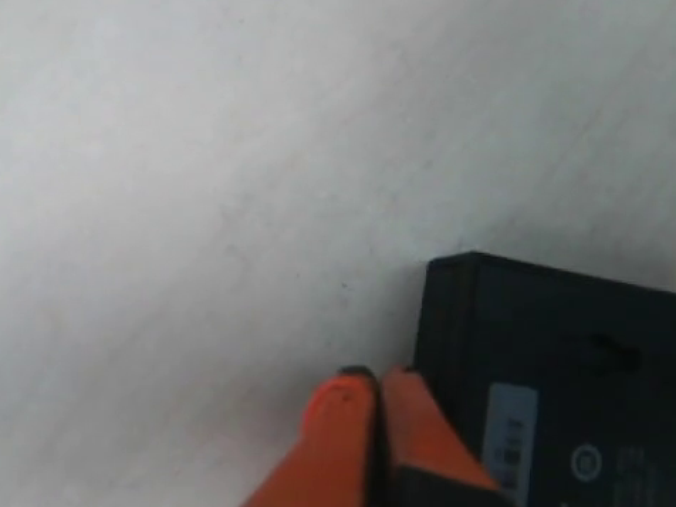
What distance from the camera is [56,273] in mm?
129

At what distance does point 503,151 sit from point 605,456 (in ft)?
0.217

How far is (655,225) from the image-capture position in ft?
0.516

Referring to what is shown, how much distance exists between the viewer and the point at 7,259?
0.127 meters

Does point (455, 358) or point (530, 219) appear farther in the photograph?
point (530, 219)

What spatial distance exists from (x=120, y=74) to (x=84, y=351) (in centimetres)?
5.2

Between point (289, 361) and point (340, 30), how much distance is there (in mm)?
69

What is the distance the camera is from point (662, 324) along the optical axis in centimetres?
12.4

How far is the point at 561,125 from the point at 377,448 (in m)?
0.089

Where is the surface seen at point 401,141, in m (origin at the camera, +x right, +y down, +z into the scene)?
(0.013, -0.024, 0.146)

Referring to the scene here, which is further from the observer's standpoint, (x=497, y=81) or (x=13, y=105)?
(x=497, y=81)

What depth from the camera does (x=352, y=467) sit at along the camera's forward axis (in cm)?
8.5

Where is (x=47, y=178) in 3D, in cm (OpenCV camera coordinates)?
(-5.2, -1.4, 13.0)

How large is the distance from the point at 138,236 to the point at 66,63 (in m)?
0.035

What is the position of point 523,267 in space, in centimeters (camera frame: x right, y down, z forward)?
(3.2, 0.2, 11.9)

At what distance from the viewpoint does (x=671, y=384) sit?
0.405 ft

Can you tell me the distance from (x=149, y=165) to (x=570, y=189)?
0.090 m

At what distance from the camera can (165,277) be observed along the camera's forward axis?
0.435ft

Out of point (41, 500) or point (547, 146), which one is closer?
point (41, 500)

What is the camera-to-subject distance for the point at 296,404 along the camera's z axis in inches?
5.35

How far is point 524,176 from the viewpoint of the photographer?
0.151 metres
